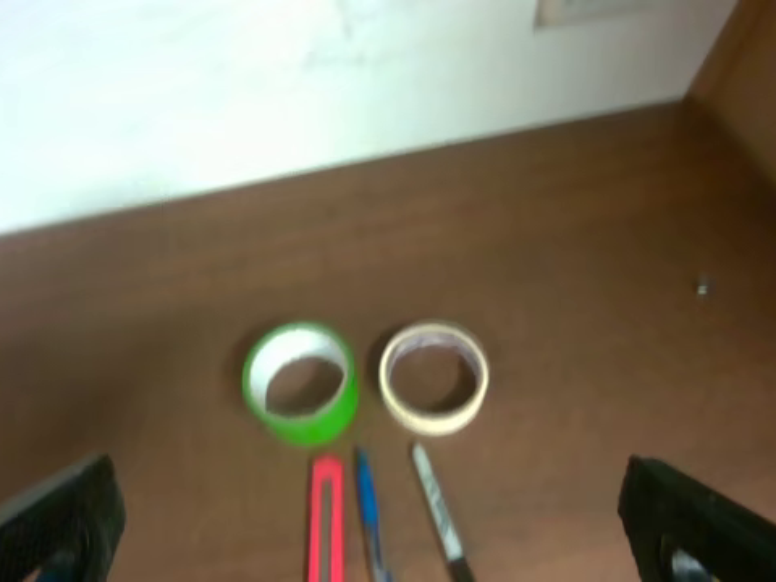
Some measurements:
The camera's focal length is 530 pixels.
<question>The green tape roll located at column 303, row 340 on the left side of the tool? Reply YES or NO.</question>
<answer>YES</answer>
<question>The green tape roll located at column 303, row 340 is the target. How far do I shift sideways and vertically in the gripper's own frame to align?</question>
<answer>Left: 6.4 cm and down: 15.7 cm</answer>
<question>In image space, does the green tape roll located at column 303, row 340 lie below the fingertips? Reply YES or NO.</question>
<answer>NO</answer>
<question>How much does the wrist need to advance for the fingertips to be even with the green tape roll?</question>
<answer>Approx. 32.1 cm</answer>
